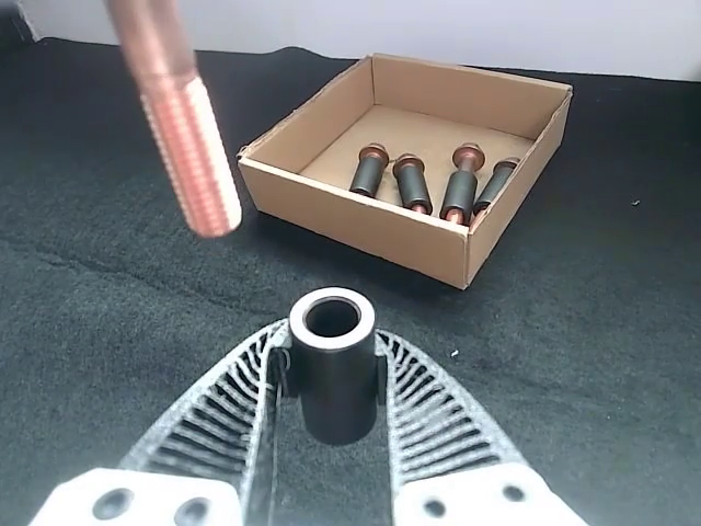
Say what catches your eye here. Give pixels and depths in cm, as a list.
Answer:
- sleeve (331,367): 11.3 cm

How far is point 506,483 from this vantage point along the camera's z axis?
0.08 m

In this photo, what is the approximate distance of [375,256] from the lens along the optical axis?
0.984ft

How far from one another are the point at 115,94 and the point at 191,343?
350mm

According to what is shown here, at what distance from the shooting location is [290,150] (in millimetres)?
337

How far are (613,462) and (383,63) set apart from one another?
298 millimetres

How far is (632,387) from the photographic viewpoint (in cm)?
22.1

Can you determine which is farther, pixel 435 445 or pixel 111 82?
pixel 111 82

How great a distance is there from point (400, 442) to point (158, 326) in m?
0.23

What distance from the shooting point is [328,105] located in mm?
356

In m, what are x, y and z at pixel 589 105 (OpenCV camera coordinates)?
(0.185, -0.114, 0.378)

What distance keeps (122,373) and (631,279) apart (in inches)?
10.77

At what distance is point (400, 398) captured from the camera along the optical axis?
103mm

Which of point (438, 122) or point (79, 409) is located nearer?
point (79, 409)

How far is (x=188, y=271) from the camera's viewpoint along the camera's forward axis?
0.31m

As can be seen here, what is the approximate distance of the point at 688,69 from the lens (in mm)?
380

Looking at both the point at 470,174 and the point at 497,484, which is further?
the point at 470,174

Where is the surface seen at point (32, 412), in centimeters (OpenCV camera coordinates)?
(-16.2, 8.1, 25.9)
